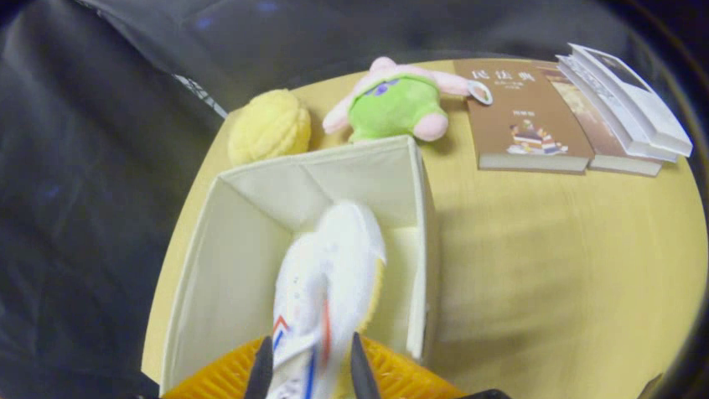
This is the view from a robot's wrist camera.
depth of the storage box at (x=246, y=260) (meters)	0.277
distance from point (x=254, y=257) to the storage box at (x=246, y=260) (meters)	0.013
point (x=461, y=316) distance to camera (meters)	0.264
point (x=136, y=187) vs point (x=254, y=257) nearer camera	point (x=254, y=257)
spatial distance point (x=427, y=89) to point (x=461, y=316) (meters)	0.321
